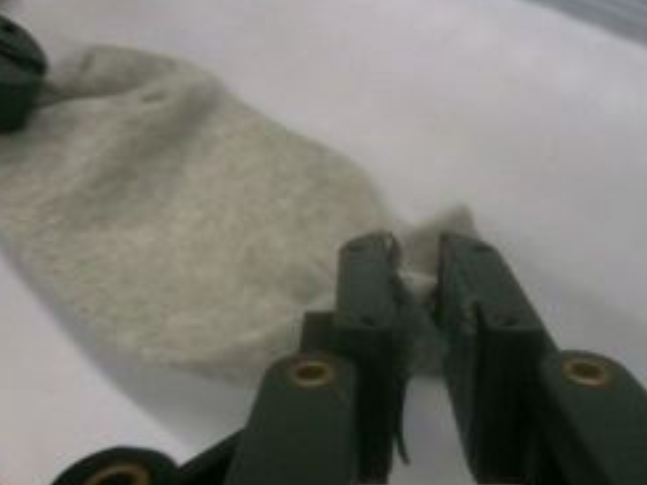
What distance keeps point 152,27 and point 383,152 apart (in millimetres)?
95

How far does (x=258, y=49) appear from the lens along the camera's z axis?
0.616 ft

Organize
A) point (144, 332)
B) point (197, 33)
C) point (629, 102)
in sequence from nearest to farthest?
point (144, 332), point (629, 102), point (197, 33)

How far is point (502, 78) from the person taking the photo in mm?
170

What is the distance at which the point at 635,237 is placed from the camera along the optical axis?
14.2 centimetres

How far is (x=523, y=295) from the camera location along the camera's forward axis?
0.082 m

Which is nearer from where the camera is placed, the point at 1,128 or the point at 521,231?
the point at 521,231

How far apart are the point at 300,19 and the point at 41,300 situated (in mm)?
117

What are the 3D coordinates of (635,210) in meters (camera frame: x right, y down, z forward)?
(0.081, -0.008, 0.145)

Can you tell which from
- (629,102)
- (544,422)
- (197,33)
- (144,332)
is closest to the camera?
(544,422)

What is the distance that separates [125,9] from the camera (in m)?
0.204

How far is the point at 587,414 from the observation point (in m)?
0.059

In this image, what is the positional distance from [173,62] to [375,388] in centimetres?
14.2

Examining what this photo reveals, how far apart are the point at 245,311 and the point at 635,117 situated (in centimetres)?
12.1

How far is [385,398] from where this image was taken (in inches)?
2.95

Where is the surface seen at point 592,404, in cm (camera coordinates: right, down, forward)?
(2.9, 1.8, 6.1)

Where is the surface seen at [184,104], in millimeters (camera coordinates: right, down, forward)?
(-40, -40, 169)

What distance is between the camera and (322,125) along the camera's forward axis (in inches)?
6.72

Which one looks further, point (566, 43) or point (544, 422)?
point (566, 43)

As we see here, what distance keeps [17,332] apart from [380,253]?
0.107m

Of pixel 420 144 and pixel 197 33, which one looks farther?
pixel 197 33

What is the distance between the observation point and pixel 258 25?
19.3 cm

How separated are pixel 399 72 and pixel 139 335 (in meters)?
0.106
